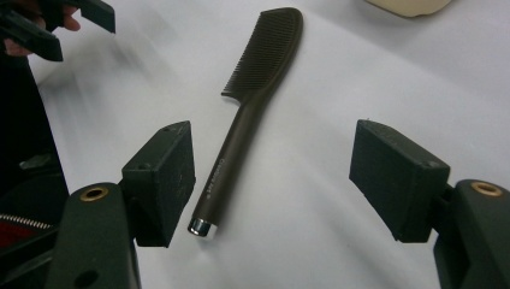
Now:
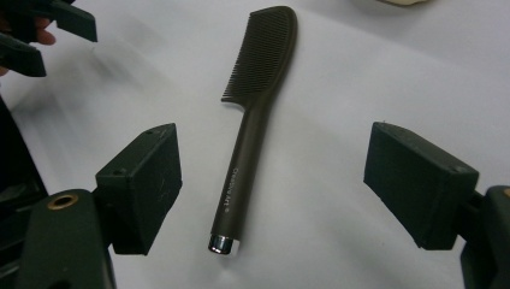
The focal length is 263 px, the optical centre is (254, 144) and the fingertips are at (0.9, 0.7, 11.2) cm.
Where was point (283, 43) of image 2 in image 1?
[286, 45]
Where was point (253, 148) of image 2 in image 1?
[241, 142]
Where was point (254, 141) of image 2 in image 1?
[243, 135]
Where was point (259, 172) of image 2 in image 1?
[245, 165]
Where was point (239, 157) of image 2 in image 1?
[228, 149]
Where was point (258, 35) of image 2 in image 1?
[264, 34]
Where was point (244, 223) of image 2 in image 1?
[225, 210]
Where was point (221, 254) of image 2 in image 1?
[199, 236]
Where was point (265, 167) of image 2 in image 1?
[252, 161]
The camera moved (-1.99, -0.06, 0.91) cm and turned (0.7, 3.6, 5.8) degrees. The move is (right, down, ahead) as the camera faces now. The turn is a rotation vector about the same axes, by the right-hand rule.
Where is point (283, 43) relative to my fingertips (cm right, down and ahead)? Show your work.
Match in image 1: (286, 45)
Lens distortion: small
Without the rotation = (286, 45) rotated by (-0.7, -3.6, -5.8) degrees = (259, 47)
Shift in x = 259 - 283 = -24 px
Pixels from centre = 259 - 254 = 5 px
Depth = (focal length * move right - pixels from centre * move ahead) / shift = (263 * (-1.99) - 5 * 0.91) / (-24) = (-523.37 - 4.55) / (-24) = -527.92 / (-24) = 22.0 cm
Right of the camera = (x - centre x) * depth / focal length = (283 - 254) * 22.0 / 263 = 2.4 cm
Down from the camera = (y - centre y) * depth / focal length = (43 - 144) * 22.0 / 263 = -8.4 cm
Offset = (right, down, depth) - fingertips = (2.4, -8.4, 22.0) - (0.9, 0.7, 11.2) = (1.5, -9.1, 10.8) cm
Between the fingers? no
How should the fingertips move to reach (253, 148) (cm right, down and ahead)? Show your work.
Match in image 1: (241, 142)
Lens distortion: small
Without the rotation = (241, 142) rotated by (-0.7, -3.6, -5.8) degrees = (224, 147)
Shift in x = 224 - 253 = -29 px
Pixels from centre = 224 - 254 = -30 px
Depth = (focal length * move right - pixels from centre * move ahead) / shift = (263 * (-1.99) - (-30) * 0.91) / (-29) = (-523.37 - (-27.3)) / (-29) = -496.07 / (-29) = 17.1 cm
Right of the camera = (x - centre x) * depth / focal length = (253 - 254) * 17.1 / 263 = -0.1 cm
Down from the camera = (y - centre y) * depth / focal length = (148 - 144) * 17.1 / 263 = 0.3 cm
Offset = (right, down, depth) - fingertips = (-0.1, 0.3, 17.1) - (0.9, 0.7, 11.2) = (-1.0, -0.4, 5.9) cm
Between the fingers? no
